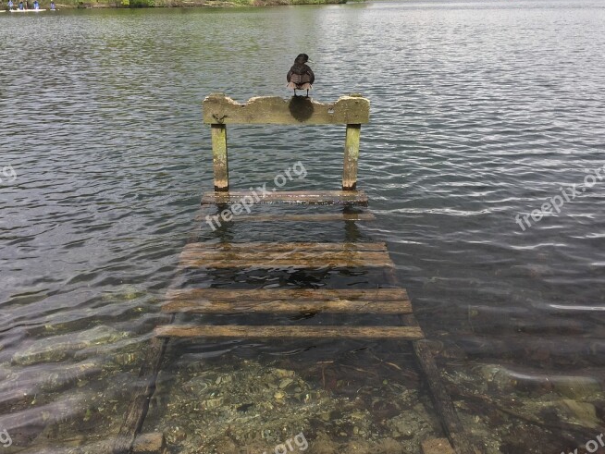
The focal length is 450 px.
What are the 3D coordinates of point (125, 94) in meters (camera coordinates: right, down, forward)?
(-9.74, -7.27, 24.17)

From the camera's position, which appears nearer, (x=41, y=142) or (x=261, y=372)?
(x=261, y=372)

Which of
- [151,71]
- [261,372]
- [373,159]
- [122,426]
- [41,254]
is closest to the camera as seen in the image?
[122,426]

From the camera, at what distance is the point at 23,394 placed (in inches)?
228

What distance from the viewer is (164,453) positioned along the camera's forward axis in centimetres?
506

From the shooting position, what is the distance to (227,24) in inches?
2656

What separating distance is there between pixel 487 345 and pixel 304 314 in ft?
9.31

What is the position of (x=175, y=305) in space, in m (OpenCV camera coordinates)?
(-2.10, 1.29, 7.28)

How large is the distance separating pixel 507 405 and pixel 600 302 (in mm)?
3371

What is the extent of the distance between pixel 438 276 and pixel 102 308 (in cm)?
615

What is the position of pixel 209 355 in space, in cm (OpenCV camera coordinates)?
(-139, 192, 663)

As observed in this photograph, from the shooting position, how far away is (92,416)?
5.56 metres

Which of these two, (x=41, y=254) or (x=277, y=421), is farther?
(x=41, y=254)

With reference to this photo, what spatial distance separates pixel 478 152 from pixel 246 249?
10096mm

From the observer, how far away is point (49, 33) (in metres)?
53.4

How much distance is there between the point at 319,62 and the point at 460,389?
32.5m

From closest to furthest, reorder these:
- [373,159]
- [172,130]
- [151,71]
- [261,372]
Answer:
[261,372] → [373,159] → [172,130] → [151,71]

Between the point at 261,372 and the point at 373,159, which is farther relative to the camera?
the point at 373,159

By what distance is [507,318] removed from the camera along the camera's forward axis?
7.61m

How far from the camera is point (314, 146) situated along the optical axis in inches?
654

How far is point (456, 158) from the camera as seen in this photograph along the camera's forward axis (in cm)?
1508

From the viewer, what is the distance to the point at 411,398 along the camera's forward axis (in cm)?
599

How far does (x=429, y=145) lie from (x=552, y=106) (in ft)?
29.0
